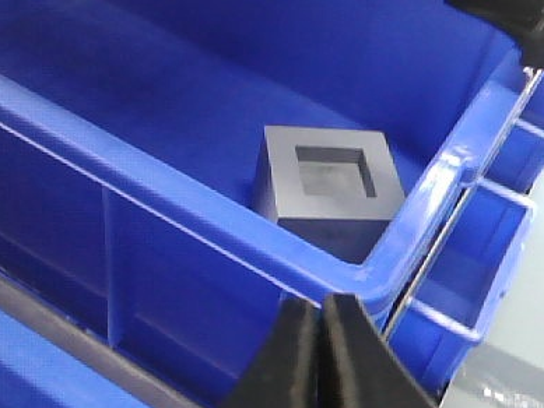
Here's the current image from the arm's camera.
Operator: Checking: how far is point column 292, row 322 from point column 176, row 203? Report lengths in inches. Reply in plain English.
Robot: A string stretched from point column 292, row 322 to point column 176, row 203 would measure 8.1 in.
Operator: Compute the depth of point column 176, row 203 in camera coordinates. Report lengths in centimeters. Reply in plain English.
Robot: Point column 176, row 203 is at a depth of 30.4 cm.
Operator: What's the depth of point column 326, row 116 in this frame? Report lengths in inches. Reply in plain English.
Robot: From the viewpoint of this photo, point column 326, row 116 is 24.9 in away.
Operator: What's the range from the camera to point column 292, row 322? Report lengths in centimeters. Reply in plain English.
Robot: Measured from the camera, point column 292, row 322 is 10.5 cm away.
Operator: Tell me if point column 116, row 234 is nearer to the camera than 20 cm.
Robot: No.
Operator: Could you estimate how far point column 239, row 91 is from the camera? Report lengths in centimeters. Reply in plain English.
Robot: The z-distance from the camera to point column 239, row 91 is 63.6 cm.
